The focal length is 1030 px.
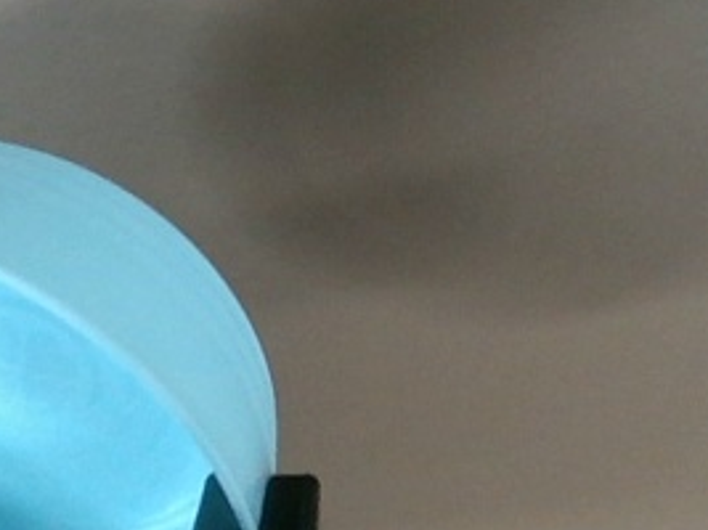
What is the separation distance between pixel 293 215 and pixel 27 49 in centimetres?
8.1

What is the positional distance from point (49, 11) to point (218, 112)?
49 millimetres

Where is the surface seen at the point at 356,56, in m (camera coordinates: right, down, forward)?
(0.001, -0.050, 0.242)

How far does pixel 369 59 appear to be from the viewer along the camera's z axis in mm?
242

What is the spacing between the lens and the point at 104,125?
26.5 centimetres

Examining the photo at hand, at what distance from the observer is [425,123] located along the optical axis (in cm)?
24.9

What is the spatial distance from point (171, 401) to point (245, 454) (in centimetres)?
1.9

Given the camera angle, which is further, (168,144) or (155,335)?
(168,144)

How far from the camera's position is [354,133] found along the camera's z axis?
0.833 feet

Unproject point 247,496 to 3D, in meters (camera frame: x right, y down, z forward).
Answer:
(-0.015, 0.032, 0.148)

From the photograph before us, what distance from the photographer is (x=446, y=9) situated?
0.232 metres

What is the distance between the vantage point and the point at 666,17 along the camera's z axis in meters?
0.224

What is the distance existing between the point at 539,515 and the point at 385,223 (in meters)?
0.106

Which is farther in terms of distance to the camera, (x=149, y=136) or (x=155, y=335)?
(x=149, y=136)

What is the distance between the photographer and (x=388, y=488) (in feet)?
1.040

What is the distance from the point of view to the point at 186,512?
0.199 meters

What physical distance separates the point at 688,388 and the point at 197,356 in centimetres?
17.5

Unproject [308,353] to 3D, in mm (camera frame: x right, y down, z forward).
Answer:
(-13, 24, 294)

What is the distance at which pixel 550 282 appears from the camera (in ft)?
0.876

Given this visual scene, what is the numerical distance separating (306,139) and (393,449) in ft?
0.335
